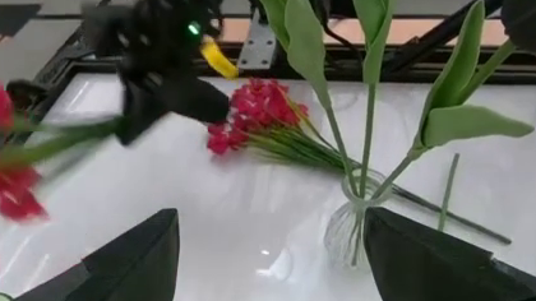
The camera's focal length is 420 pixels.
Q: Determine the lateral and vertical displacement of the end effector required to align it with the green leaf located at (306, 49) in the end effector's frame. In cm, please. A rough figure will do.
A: right: 3 centimeters, up: 4 centimeters
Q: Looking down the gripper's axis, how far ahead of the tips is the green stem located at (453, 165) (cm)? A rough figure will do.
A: approx. 34 centimeters
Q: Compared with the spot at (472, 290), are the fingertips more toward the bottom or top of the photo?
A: top
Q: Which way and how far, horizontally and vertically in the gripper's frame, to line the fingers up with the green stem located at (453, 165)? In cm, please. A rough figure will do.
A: right: 24 centimeters, down: 11 centimeters
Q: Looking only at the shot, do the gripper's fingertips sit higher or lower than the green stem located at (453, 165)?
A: lower
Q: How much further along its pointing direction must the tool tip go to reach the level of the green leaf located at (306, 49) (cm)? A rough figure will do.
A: approx. 13 centimeters
